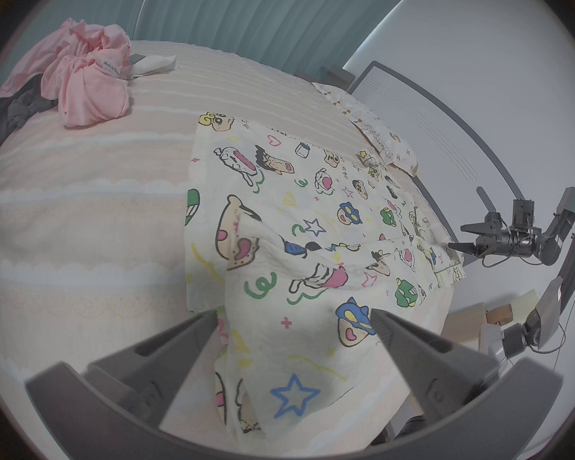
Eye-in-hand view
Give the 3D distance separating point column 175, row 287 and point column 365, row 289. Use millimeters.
163 millimeters
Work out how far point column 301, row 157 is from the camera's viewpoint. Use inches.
9.8 inches
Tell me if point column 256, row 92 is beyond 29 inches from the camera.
no
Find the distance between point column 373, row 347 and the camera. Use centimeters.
11.6 centimeters
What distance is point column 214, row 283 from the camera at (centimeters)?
10.5 centimeters
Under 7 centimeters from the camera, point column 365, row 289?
no
